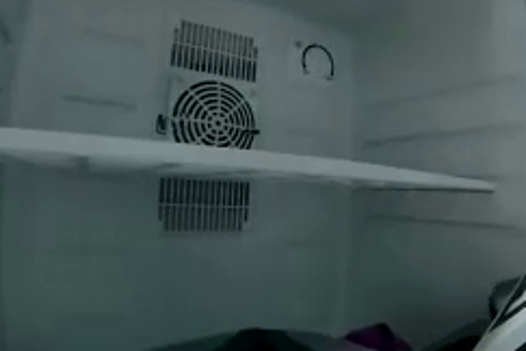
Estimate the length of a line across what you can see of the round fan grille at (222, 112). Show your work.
Actual size ≈ 7.7 cm
Edge pixels: (174, 109), (254, 115)
Apparent size = √((254 − 174)² + (115 − 109)²) = 80 px
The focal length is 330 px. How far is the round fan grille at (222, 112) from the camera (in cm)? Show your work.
Distance from the camera = focal length × actual size / apparent size = 330 × 7.7 / 80 = 31.8 cm
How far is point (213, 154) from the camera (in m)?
0.13
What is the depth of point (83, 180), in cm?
24.7
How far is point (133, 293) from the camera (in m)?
0.26
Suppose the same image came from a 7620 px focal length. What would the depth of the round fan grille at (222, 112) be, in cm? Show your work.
Distance from the camera = focal length × actual size / apparent size = 7620 × 7.7 / 80 = 733.4 cm
